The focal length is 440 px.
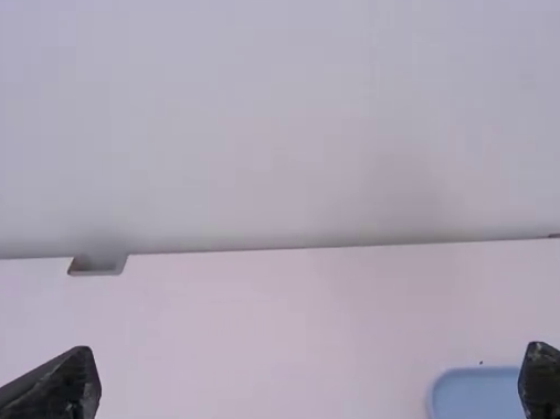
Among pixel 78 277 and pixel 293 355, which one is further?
pixel 78 277

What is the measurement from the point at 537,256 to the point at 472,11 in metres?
0.292

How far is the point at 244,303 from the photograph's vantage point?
46.8 cm

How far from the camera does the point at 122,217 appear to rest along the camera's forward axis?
538 mm

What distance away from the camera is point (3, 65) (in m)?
0.436

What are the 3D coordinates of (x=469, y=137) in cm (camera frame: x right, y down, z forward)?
(21.1, -8.0, 46.7)

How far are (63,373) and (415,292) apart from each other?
43.1 centimetres

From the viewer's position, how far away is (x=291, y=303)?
465 millimetres

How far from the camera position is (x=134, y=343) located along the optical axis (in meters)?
0.439

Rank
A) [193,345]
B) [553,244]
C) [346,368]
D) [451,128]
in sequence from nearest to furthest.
[346,368] → [193,345] → [451,128] → [553,244]

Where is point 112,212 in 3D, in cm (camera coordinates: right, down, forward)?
(-20.1, 0.3, 53.4)

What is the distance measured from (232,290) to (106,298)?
13.8cm

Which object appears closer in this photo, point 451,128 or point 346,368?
point 346,368

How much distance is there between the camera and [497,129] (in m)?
0.461

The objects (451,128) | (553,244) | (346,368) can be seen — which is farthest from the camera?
(553,244)

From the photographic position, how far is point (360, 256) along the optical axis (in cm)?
51.2

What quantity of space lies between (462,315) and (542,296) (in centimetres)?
9.9

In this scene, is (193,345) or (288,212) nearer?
(193,345)

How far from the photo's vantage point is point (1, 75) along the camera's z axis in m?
0.442

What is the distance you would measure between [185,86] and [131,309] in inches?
9.49

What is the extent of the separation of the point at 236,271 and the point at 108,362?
0.159 m

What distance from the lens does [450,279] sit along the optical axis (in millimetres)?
478

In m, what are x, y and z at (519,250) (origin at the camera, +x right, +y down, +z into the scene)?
(0.290, 0.050, 0.504)
